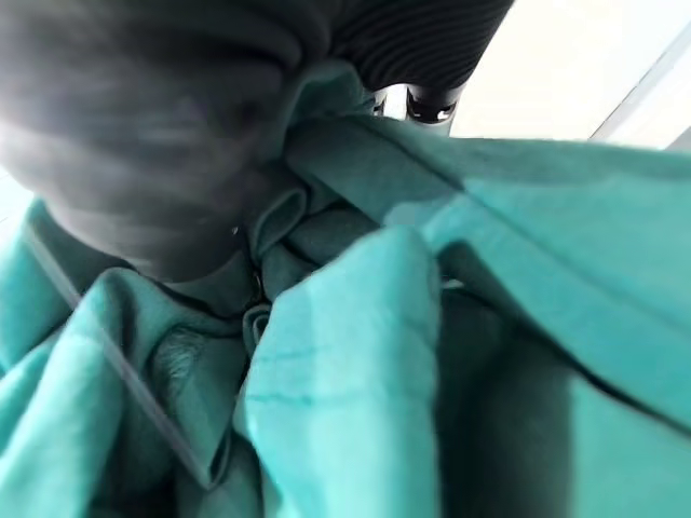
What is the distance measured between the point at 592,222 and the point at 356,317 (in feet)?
0.15

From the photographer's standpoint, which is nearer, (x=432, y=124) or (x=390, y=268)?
(x=390, y=268)

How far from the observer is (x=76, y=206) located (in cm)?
7.1

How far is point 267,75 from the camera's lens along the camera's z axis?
0.07 meters

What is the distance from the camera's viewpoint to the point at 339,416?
6.1 centimetres

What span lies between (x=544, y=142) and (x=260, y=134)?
0.195 feet

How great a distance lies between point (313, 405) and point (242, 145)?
55mm

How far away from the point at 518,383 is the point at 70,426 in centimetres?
8.7

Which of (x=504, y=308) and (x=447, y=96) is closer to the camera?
(x=504, y=308)

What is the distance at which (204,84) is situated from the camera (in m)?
0.06

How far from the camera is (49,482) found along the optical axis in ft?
0.21

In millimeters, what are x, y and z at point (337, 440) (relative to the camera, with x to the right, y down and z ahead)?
(1, 29, 60)

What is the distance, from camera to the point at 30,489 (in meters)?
0.06

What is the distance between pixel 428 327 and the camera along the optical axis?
0.06 metres

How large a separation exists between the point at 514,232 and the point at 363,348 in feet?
0.12

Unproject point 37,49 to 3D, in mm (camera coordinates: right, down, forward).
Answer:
(-43, -33, 49)

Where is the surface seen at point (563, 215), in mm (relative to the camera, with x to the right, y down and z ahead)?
(43, -11, 63)

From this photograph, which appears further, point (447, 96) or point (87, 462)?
point (447, 96)

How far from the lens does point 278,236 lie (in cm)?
8.6

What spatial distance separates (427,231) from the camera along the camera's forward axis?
0.07 metres
